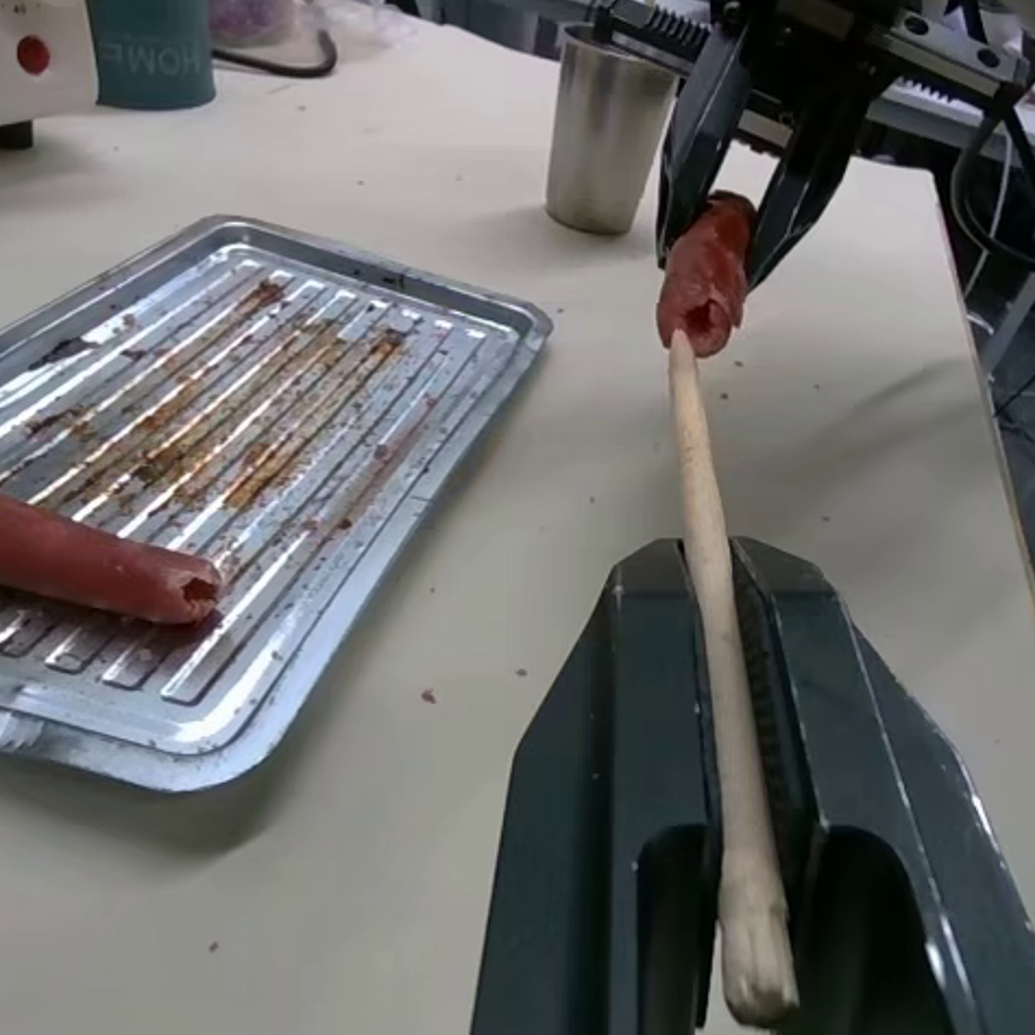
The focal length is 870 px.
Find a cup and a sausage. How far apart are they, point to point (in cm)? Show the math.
Cup: pixel (615, 96), depth: about 39.1 cm
Sausage: pixel (20, 545), depth: about 17.9 cm
Gap across the image: about 23.2 cm
Depth gap = 39.1 - 17.9 = 21.2 cm
Distance = sqrt(gap across the image^2 + depth gap^2) = sqrt(23.2^2 + 21.2^2) = 31.4 cm
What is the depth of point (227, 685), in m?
0.176
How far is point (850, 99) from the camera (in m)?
0.222
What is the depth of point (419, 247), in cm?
37.2
